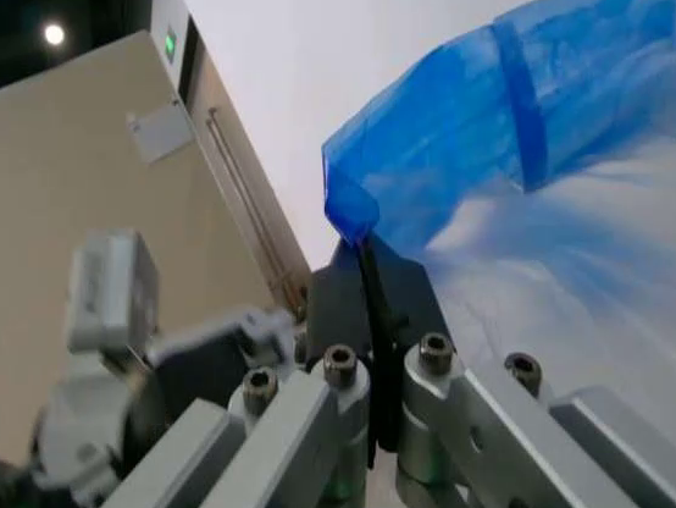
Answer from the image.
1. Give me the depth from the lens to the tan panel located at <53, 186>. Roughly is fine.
167cm
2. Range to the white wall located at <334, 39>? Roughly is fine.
56cm
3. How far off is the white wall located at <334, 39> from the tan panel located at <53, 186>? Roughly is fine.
169cm
